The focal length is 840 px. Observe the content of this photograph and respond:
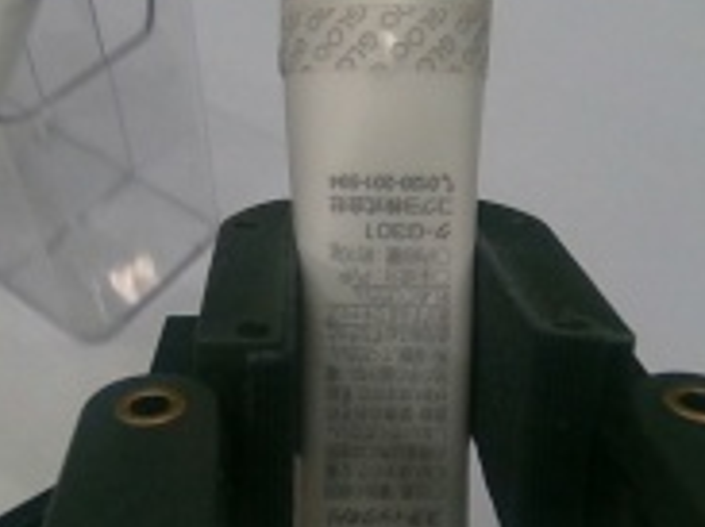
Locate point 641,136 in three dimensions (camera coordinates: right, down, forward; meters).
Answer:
(0.102, -0.046, 0.305)

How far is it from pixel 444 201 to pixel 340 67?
16 millimetres

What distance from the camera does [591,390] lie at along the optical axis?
7.1cm

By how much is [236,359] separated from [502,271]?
0.027 meters

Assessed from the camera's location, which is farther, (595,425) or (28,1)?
(28,1)

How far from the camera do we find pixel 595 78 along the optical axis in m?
0.325

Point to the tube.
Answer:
(379, 144)

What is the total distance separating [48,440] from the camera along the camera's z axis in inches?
8.61

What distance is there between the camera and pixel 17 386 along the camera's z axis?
228 millimetres

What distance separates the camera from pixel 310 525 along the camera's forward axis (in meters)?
0.084

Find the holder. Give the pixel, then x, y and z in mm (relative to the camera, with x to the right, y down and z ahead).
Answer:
[32,144], at (-71, -26, 179)

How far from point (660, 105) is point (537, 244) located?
0.843 ft

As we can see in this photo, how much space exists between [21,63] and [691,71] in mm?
248

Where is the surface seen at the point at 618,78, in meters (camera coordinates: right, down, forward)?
(0.101, -0.071, 0.325)

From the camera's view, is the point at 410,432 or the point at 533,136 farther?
the point at 533,136

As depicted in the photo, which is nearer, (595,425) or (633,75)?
(595,425)

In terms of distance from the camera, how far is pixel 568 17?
35.1 cm

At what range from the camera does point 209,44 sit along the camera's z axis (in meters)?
0.333

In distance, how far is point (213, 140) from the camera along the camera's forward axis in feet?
0.971
